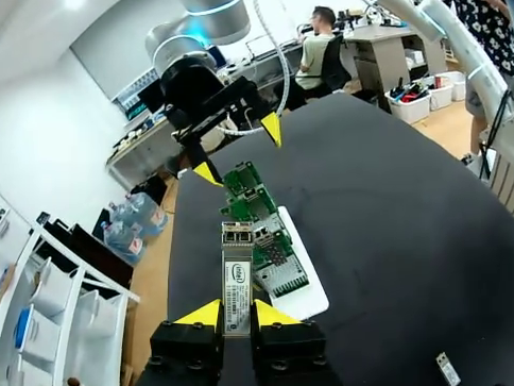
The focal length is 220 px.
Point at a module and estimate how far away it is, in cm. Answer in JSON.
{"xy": [279, 271], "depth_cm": 25.6}
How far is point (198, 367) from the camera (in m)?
0.064
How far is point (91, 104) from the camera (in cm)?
246.9
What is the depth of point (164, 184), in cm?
272.7
